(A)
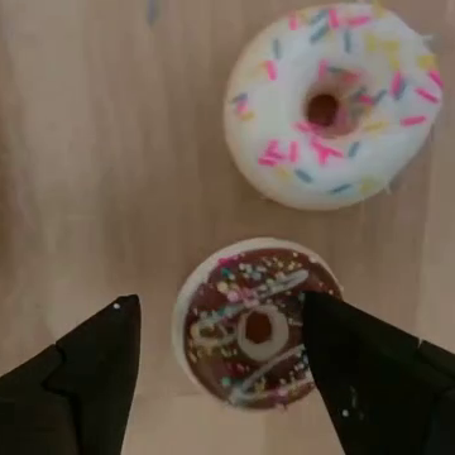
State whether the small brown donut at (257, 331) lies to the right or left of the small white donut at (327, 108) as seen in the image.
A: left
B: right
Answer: A
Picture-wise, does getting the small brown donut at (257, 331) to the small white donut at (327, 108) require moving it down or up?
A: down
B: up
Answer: B
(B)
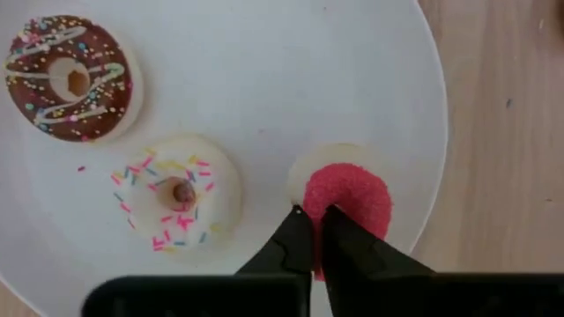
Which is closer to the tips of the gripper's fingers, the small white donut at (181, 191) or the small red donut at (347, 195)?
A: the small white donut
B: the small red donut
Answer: B
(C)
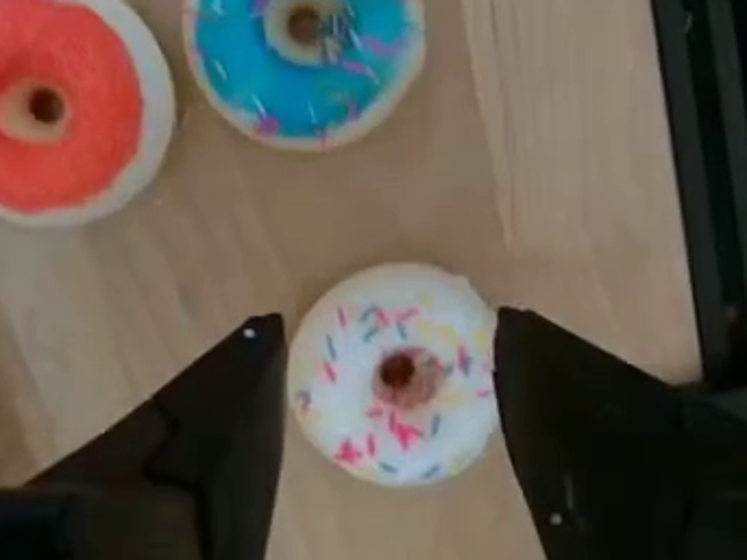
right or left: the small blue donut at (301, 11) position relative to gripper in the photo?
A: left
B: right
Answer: A
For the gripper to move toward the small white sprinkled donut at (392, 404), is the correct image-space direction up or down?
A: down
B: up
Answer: A
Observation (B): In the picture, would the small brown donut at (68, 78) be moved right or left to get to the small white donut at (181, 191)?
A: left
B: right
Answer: B
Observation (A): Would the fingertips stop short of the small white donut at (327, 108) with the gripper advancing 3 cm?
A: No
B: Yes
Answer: A
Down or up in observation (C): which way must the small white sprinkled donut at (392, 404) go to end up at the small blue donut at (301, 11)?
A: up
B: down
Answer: A
